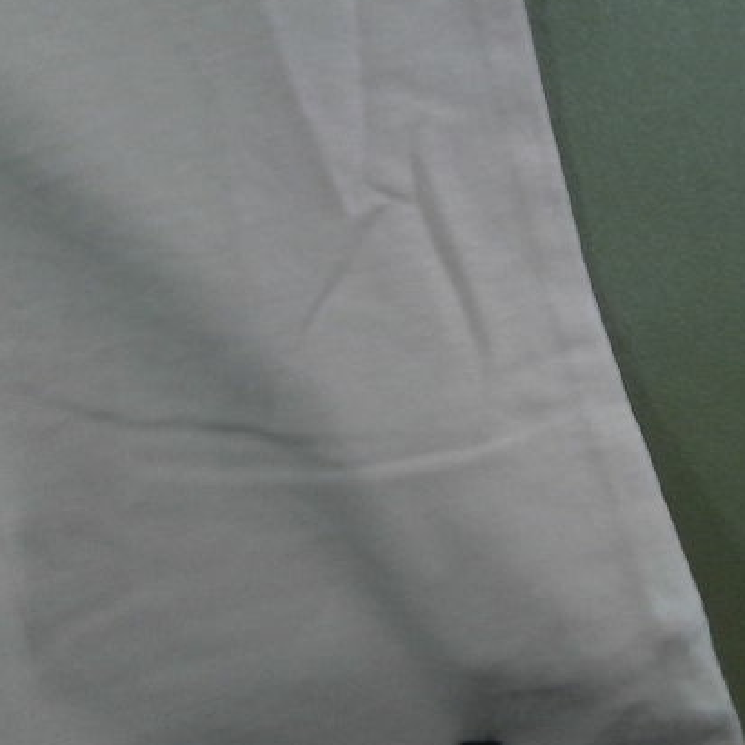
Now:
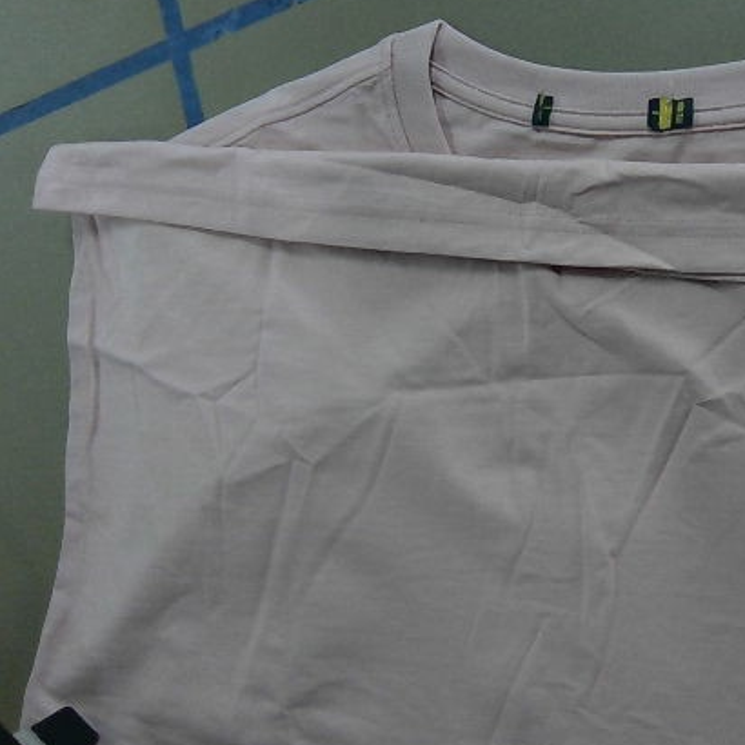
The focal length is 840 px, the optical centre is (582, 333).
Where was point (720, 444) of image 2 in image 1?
out of view
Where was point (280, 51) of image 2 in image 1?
out of view
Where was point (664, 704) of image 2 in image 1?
out of view
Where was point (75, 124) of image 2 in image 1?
out of view
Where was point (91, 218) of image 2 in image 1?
out of view
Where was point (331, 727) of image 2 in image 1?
out of view
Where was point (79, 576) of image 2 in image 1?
out of view
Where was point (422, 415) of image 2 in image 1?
out of view
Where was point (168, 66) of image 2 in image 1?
out of view
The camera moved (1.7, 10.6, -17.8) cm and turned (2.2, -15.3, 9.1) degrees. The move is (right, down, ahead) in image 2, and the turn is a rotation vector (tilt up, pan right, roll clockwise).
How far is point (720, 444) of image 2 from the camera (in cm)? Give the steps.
Same point in image 1: out of view, so can't triangulate
Estimated depth ≈ 30.9 cm
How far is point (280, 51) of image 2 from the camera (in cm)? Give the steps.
Same point in image 1: out of view, so can't triangulate
Estimated depth ≈ 35.8 cm
